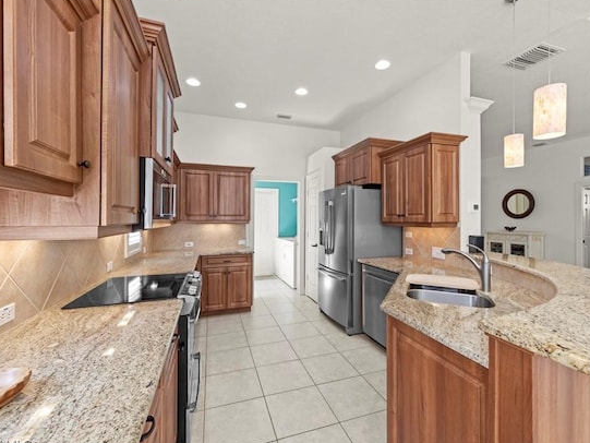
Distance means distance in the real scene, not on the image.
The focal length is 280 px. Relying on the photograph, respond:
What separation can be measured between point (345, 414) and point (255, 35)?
3466mm

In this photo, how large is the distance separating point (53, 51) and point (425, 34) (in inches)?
118

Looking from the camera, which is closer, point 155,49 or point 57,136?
point 57,136

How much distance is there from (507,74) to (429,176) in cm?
190

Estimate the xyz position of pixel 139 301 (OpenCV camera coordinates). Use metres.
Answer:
(-0.98, 0.51, 1.82)

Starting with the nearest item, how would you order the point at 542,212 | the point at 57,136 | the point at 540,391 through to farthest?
the point at 540,391
the point at 57,136
the point at 542,212

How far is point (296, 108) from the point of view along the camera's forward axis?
468 cm

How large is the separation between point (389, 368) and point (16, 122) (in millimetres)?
1846

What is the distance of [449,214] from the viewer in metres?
2.97

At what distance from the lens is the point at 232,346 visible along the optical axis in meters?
3.27

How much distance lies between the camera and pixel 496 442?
0.88 m

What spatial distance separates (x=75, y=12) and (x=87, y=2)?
0.06 meters

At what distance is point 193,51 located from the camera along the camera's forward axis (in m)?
3.19

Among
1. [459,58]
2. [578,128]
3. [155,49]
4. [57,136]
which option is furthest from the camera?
[578,128]

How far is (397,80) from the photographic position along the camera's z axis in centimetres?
363

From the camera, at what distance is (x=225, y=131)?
16.9ft

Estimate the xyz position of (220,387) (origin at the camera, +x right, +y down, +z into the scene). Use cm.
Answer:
(-63, 144, 246)

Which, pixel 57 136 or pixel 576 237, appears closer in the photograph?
pixel 57 136

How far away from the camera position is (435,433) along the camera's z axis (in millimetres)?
1255

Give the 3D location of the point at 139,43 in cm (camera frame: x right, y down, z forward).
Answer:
(-81, -93, 153)

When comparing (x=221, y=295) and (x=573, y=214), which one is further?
(x=573, y=214)

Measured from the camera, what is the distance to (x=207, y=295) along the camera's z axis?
13.7 ft

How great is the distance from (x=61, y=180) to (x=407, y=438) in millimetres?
1935
